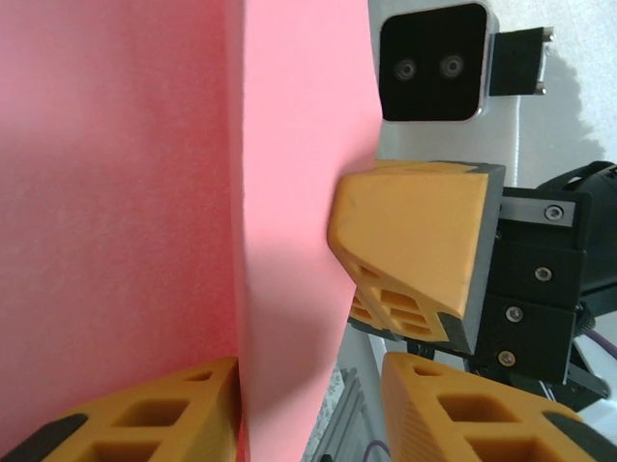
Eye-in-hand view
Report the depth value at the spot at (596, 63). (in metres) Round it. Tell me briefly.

Depth: 0.59 m.

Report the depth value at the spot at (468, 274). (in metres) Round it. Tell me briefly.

Depth: 0.08 m.

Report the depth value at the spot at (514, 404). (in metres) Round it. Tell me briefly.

Depth: 0.07 m.

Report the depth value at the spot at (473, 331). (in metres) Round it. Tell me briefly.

Depth: 0.10 m.

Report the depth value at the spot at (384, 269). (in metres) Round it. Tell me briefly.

Depth: 0.08 m.

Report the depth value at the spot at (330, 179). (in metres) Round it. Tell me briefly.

Depth: 0.08 m.

